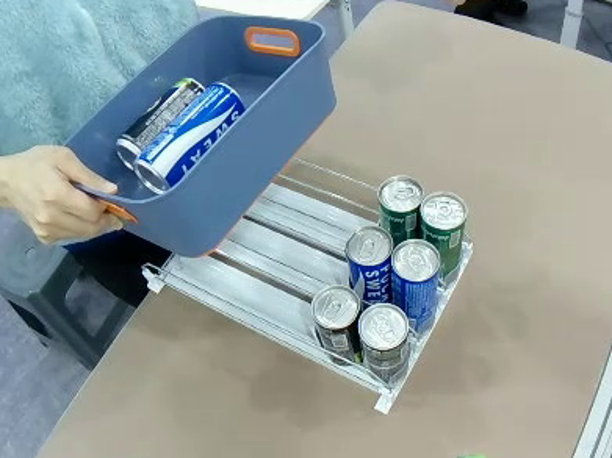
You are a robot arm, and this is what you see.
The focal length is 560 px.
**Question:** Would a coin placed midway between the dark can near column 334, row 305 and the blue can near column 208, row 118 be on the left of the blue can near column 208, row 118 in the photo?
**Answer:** no

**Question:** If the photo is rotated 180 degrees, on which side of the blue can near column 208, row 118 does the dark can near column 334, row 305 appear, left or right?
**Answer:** left

